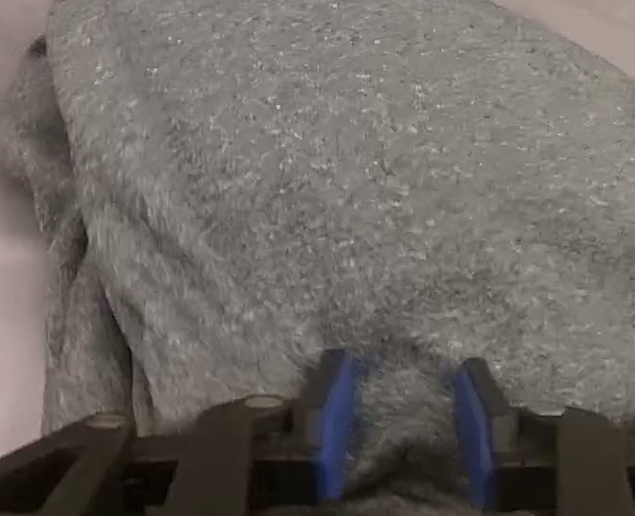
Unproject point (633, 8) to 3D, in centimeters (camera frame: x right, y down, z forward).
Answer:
(26.2, -20.9, 53.0)

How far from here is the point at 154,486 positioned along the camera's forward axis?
0.090m

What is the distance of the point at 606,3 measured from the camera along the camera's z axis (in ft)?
1.687

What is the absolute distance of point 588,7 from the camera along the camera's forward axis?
0.486m

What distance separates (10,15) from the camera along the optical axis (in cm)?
25.1

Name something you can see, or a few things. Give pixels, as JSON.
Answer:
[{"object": "grey sweater", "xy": [394, 159]}]

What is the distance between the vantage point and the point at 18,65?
226 mm

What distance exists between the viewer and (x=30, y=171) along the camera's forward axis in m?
0.193

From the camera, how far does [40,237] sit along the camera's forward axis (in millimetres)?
190

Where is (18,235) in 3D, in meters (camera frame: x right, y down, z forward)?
(-0.083, -0.005, 0.186)

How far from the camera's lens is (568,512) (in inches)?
2.95
